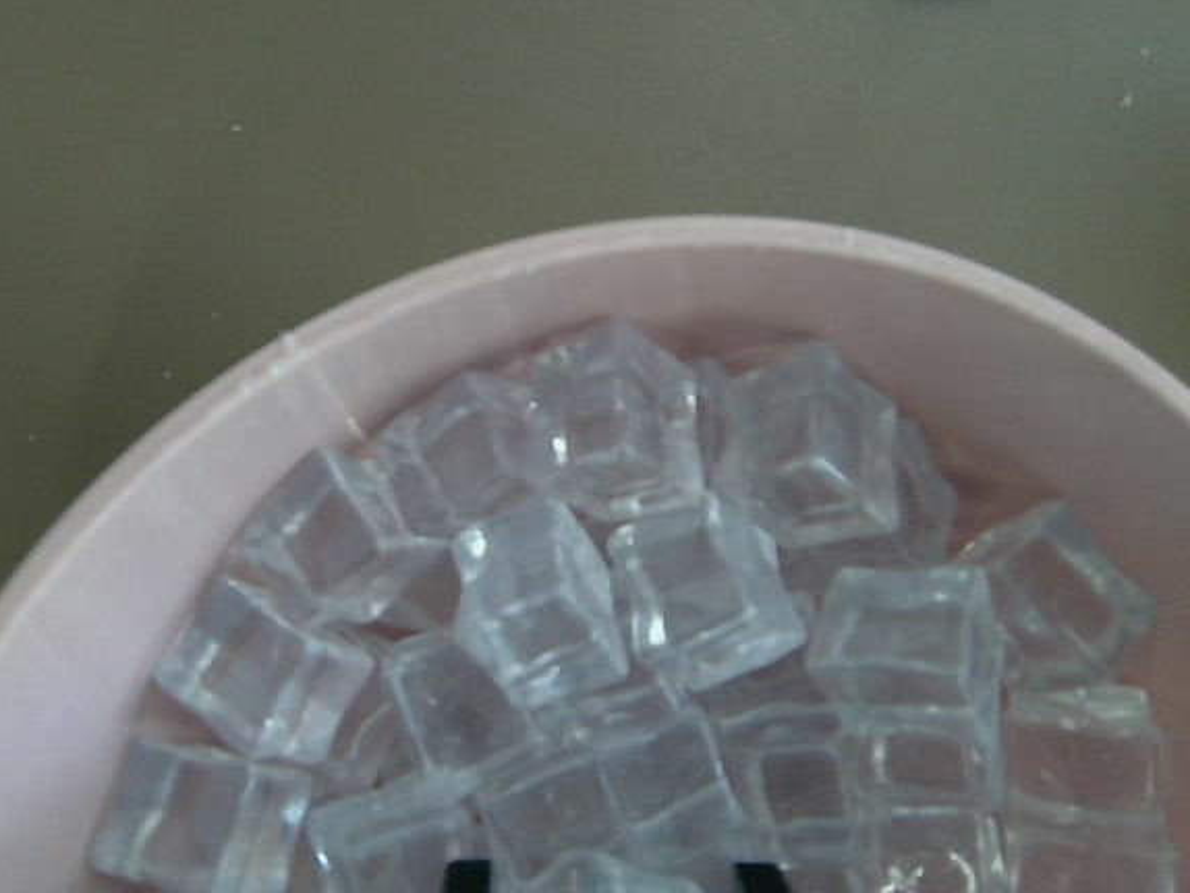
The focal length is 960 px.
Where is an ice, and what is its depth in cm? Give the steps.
Position in the image: (531, 601)
Endpoints: (506, 511), (558, 699)
Span in pixels = sqrt((558 - 506)**2 + (699 - 511)**2) = 195 px
Real span ~ 3.2 cm
Depth = focal length * real span / span in pixels = 960 * 3.2 / 195 = 15.8 cm
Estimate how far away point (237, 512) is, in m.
0.14
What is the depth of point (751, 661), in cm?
15.7
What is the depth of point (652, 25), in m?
0.22
